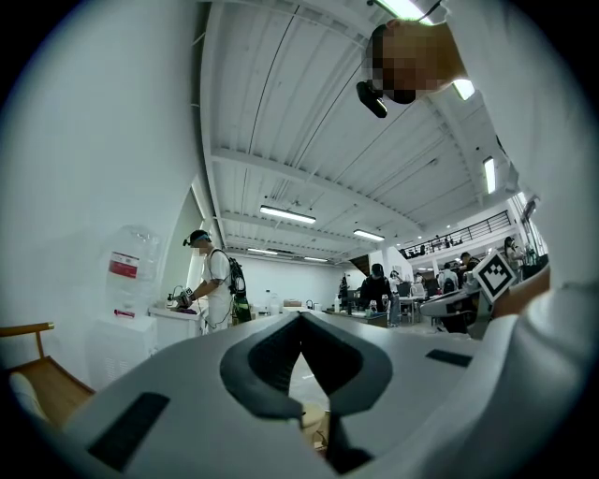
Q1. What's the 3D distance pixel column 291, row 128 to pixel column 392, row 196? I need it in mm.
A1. 2634 millimeters.

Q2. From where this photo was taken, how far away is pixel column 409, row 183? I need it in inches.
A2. 94.6 inches.

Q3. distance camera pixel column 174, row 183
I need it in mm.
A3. 1297 millimeters.

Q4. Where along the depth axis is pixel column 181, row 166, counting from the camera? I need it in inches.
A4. 53.0 inches.

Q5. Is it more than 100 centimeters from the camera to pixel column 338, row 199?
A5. Yes.

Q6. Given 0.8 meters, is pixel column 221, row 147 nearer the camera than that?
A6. No.

